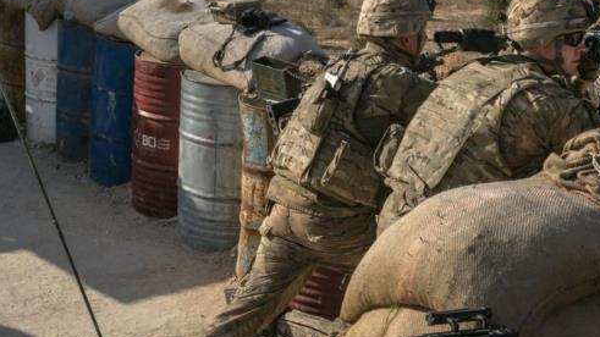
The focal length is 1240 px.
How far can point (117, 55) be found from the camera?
808 cm

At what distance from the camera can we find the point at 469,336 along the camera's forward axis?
3.07 m

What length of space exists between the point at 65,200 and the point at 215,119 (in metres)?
1.79

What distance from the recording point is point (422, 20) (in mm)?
5012

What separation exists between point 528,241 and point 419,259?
31 cm

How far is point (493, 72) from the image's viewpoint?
429 cm

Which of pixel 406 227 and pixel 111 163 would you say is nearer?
pixel 406 227

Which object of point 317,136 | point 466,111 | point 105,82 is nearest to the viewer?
point 466,111

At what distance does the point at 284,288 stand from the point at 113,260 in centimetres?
248

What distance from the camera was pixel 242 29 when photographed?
7.10 m

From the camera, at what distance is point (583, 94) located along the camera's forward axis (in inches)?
187

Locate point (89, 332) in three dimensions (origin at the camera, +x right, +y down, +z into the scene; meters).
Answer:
(-1.08, 0.84, 6.35)

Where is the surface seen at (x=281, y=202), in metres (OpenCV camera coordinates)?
(-0.08, 0.14, 5.12)

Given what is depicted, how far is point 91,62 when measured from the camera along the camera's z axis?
8.66 m

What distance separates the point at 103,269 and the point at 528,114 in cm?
373

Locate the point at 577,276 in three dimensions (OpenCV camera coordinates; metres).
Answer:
(0.77, 0.30, 3.45)

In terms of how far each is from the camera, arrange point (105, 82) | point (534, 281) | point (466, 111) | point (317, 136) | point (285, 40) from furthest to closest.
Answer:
point (105, 82) → point (285, 40) → point (317, 136) → point (466, 111) → point (534, 281)

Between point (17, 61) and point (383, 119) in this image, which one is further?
point (17, 61)

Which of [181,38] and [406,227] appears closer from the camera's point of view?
[406,227]

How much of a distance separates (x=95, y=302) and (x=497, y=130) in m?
3.30

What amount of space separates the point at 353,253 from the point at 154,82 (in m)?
2.87

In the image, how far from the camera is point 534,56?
4497mm

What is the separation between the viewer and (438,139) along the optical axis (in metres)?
4.25
